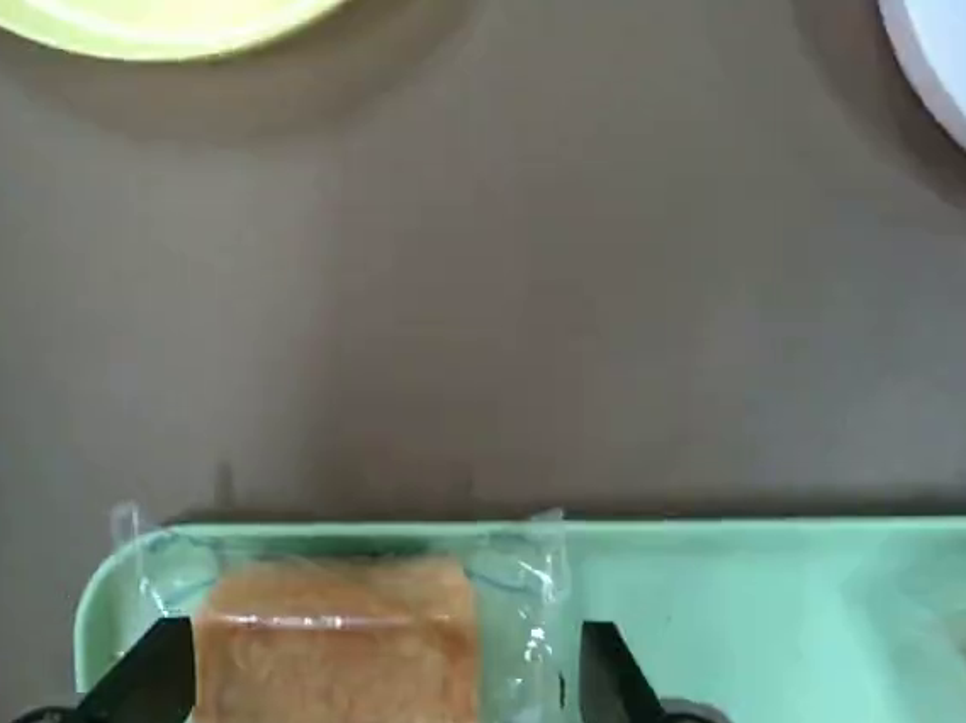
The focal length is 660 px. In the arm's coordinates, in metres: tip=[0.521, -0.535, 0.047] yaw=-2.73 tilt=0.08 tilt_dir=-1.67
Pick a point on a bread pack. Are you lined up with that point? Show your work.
Bread pack: at (335, 655)
Where the gripper would land: (391, 626)
Offset right in the image ≈ -0.013 m
Offset up in the image ≈ -0.007 m
Image right, in the arm's axes = (cos(yaw), sin(yaw)) = (cos(-2.73), sin(-2.73)) = (-0.916, -0.400)
Image up, in the arm's axes = (-sin(yaw), cos(yaw)) = (0.400, -0.916)
Move = offset right × image right + offset up × image up = -0.013 × (-0.916, -0.400) + (-0.007) × (0.400, -0.916) = (0.009, 0.012) m
Target = tip + move = (0.521, -0.535) + (0.009, 0.012) = (0.530, -0.523) m
Length of the move = √(0.009² + 0.012²) = 0.015 m
Lined up (within 0.02 m)? 0.015 < 0.02, so yes
